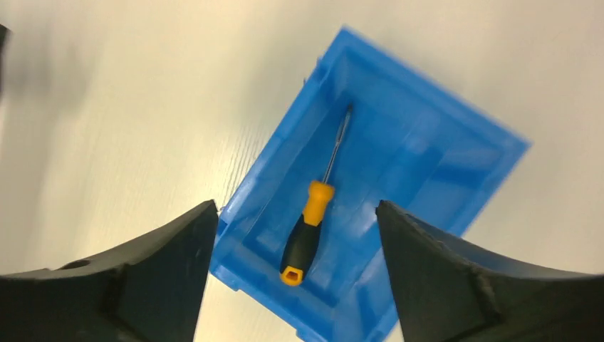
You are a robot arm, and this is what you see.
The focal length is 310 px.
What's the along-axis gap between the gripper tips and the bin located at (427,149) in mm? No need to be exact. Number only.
127
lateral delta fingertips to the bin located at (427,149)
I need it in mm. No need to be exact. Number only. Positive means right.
127
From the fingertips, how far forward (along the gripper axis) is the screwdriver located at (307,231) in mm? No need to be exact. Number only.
67
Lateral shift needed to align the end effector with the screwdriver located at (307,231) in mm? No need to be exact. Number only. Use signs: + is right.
8
